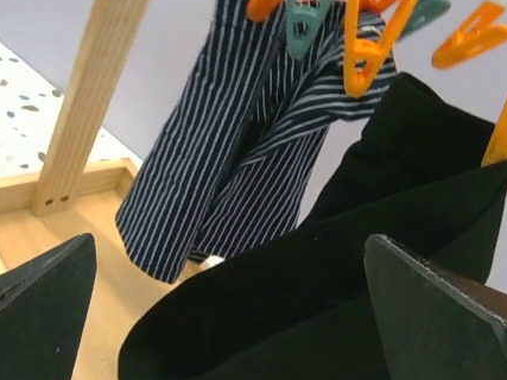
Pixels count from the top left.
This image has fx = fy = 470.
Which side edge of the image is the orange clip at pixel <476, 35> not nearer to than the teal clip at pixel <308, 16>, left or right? Left
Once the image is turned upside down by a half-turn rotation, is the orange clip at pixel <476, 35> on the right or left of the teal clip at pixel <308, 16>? Left
